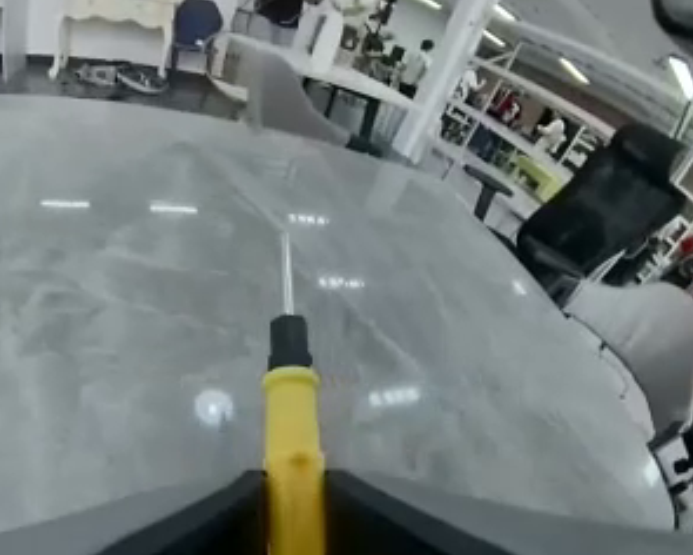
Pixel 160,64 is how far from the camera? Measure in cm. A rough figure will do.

260

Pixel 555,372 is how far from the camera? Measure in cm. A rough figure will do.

34

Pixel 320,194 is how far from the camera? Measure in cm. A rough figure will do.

42

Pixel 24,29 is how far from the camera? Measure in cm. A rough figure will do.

194

